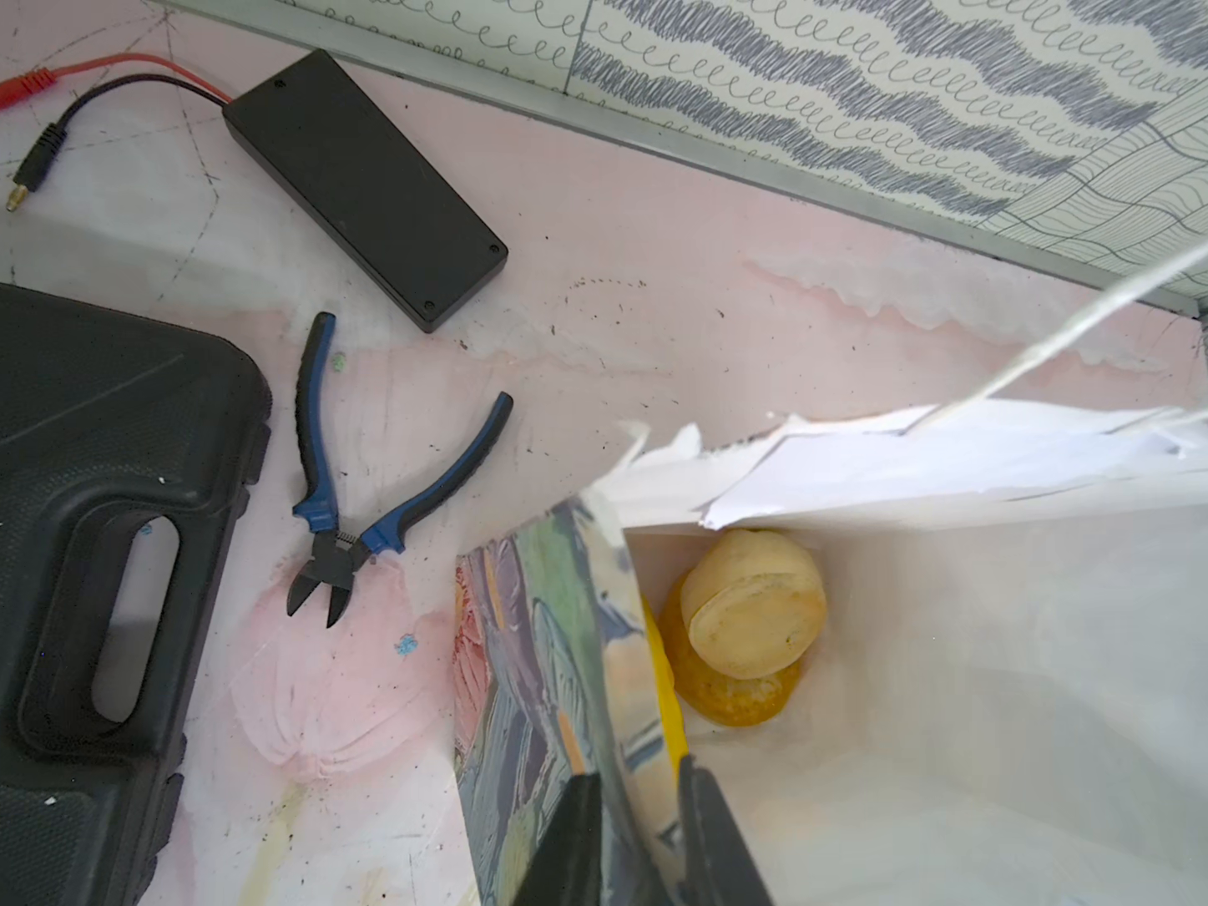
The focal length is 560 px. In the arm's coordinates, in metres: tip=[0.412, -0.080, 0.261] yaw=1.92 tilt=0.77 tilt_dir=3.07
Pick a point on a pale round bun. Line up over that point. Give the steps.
Pale round bun: pixel (752, 608)
Going straight down, the gripper lands at: (641, 806)
Error right in the image ≈ 0.118 m
Error up in the image ≈ 0.034 m
Image right, in the arm's axes = (cos(yaw), sin(yaw)) = (cos(1.92), sin(1.92)) = (-0.342, 0.940)
Image up, in the arm's axes = (-sin(yaw), cos(yaw)) = (-0.940, -0.342)
Move = error right · image right + error up · image up = 0.118 · (-0.342, 0.940) + 0.034 · (-0.940, -0.342) = (-0.072, 0.099) m
Goal = tip + move = (0.412, -0.080) + (-0.072, 0.099) = (0.340, 0.019) m
Length of the move = √((-0.072)² + 0.099²) = 0.122 m
Lined up before moving (within 0.02 m)? 0.122 ≥ 0.02, so no
